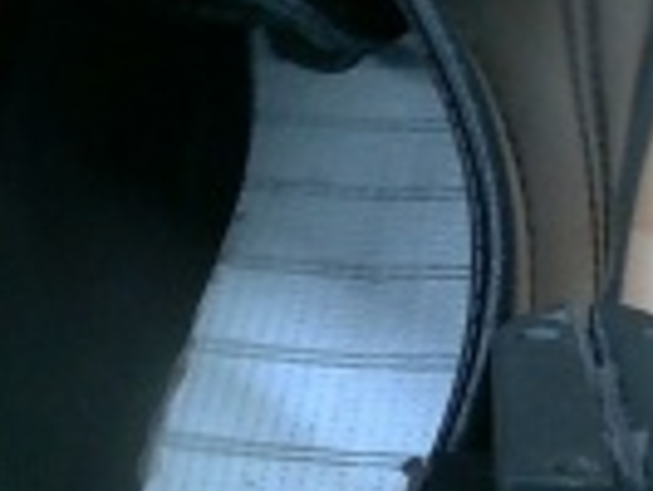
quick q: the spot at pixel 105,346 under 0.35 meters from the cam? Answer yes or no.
yes

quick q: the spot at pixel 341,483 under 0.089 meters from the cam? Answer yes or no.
no

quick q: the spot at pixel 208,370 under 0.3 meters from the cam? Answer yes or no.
yes

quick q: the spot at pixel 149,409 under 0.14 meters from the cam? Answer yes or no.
no

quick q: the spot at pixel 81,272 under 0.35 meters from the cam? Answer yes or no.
yes

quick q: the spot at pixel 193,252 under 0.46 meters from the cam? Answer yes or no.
yes

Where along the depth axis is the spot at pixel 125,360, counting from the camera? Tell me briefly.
About 0.188 meters.

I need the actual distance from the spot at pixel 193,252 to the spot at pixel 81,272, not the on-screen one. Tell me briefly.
approx 0.025 meters

